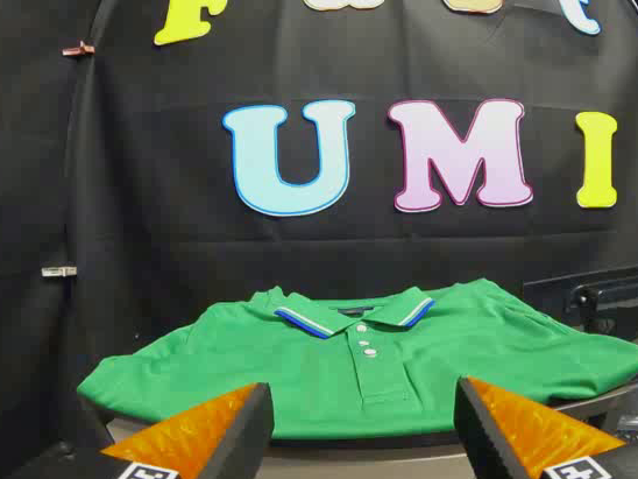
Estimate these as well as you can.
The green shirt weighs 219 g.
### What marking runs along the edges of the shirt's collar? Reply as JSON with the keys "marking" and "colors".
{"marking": "stripes", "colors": ["blue", "white"]}

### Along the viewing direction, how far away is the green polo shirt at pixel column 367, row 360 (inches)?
11.6 inches

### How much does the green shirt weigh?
The green shirt weighs 219 g.

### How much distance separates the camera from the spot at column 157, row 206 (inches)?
36.9 inches

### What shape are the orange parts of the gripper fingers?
Roughly triangular

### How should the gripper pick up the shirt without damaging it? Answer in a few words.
Pinch the fabric gently, avoiding the buttons

